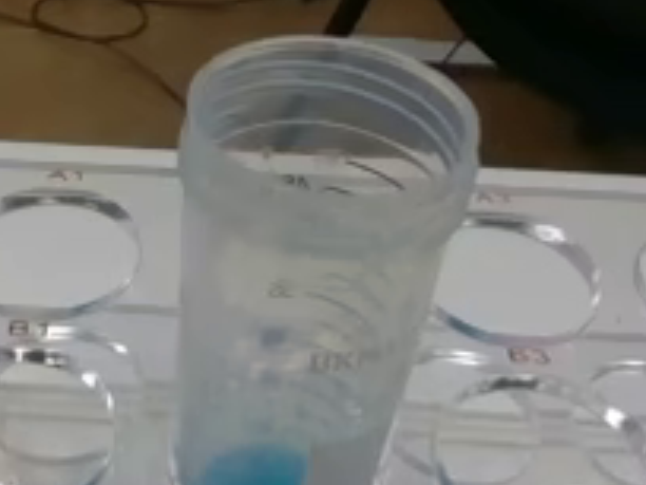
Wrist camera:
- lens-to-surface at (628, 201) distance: 19.7cm
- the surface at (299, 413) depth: 11.2cm
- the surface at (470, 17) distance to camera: 97.4cm
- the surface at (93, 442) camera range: 19.6cm
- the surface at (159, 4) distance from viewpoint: 174.3cm
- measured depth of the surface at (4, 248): 25.1cm
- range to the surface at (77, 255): 25.1cm
